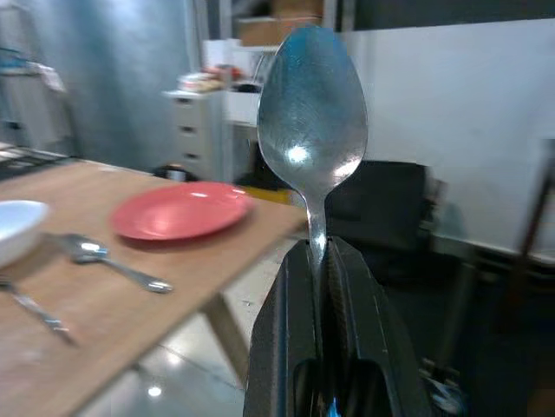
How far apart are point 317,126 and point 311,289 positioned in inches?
2.57

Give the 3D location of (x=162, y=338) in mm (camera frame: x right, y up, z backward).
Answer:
(-120, -140, -363)

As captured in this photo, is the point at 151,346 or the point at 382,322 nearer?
the point at 382,322

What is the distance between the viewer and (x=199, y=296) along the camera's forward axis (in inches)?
16.29

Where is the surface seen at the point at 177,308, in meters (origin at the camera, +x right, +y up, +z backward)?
(-0.113, -0.118, -0.394)

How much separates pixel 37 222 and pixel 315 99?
0.53 meters

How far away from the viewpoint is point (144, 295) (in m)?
0.41

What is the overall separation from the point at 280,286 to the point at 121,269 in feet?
1.41

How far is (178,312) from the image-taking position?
0.39 meters

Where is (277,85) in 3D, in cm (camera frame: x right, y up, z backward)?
(0.0, 4.4, -13.1)

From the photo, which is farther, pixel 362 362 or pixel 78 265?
pixel 78 265

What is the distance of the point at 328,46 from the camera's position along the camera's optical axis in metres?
0.13

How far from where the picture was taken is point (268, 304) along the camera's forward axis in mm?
75

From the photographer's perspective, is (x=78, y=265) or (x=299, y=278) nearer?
(x=299, y=278)

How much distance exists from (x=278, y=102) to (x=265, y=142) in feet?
0.05

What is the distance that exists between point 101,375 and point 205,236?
25.5 cm

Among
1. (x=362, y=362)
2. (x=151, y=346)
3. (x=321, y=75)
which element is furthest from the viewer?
(x=151, y=346)

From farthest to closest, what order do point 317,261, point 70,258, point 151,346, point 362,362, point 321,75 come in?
point 70,258
point 151,346
point 321,75
point 317,261
point 362,362

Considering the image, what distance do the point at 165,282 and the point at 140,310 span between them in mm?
48

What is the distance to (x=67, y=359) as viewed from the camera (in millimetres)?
330

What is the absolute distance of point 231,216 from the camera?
0.55 m

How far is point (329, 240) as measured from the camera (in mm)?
99

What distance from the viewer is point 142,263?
18.60 inches
